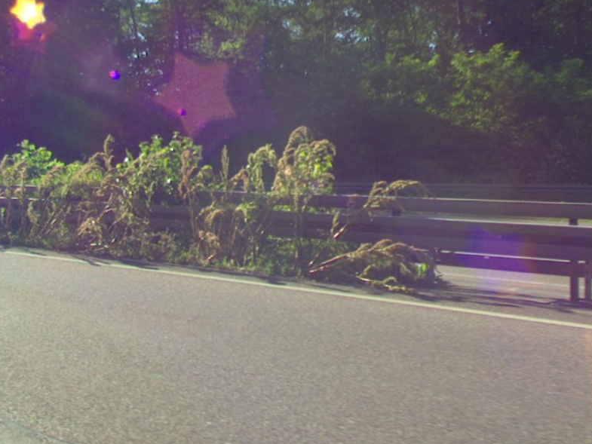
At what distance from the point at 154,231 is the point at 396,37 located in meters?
50.5

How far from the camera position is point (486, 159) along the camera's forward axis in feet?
116

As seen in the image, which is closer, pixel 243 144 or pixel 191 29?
pixel 243 144

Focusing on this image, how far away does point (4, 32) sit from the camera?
49.6 m

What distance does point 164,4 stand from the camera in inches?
2474

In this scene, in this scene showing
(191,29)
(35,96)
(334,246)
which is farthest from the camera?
(191,29)

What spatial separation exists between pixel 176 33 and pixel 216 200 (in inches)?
2137

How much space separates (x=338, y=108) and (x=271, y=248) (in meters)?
25.5

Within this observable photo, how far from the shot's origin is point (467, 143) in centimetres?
3997

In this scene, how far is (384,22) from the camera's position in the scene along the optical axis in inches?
1930

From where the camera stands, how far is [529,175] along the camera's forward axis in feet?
116

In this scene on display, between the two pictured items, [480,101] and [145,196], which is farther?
[480,101]

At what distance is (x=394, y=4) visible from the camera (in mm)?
49451

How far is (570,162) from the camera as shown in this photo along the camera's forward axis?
112 feet

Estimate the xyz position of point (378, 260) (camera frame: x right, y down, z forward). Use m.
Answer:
(1.01, 0.45, 9.56)

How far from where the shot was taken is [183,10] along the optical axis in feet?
222

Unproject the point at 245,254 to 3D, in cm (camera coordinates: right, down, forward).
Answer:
(-65, 39, 960)

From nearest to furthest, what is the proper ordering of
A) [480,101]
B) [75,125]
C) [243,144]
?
1. [480,101]
2. [243,144]
3. [75,125]

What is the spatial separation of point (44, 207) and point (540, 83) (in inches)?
1137

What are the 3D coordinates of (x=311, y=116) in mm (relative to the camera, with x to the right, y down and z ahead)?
(747, -4993, 36346)

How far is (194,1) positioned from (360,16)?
14017 millimetres

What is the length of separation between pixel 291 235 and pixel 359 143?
28.6 meters

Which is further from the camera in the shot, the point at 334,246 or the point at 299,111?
the point at 299,111
